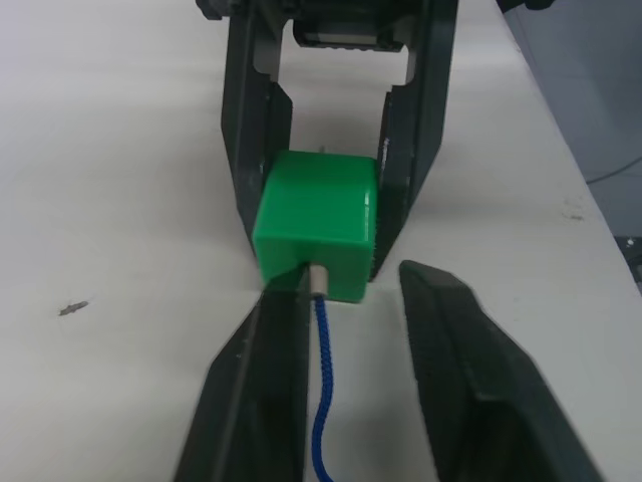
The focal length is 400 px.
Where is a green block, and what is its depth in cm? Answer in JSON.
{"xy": [317, 210], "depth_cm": 9.9}
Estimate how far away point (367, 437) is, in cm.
9.6
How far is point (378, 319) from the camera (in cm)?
11.4
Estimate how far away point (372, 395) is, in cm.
10.2
